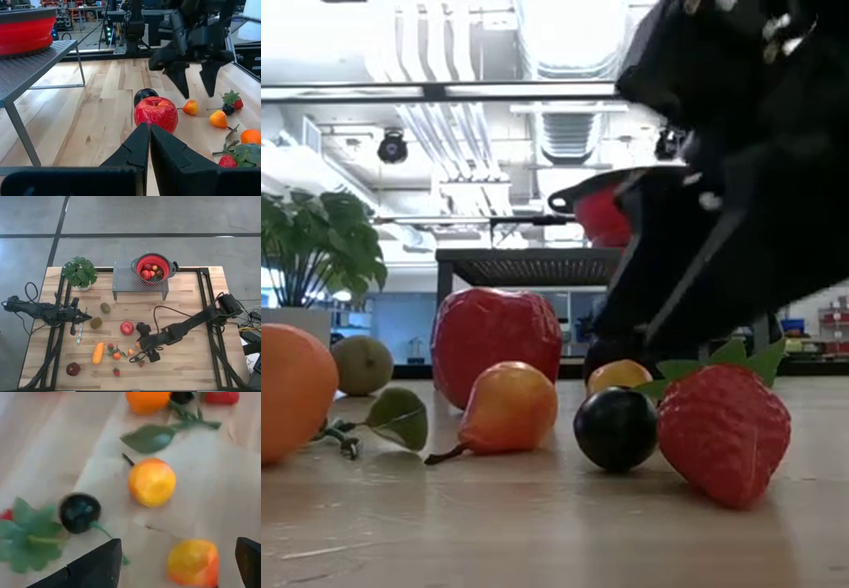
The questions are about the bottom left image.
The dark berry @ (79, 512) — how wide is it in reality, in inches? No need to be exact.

Roughly 1in

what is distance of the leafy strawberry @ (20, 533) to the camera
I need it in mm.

Roughly 111mm

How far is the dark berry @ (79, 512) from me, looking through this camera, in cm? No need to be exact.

Roughly 13cm

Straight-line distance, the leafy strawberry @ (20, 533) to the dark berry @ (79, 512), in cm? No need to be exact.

Roughly 3cm

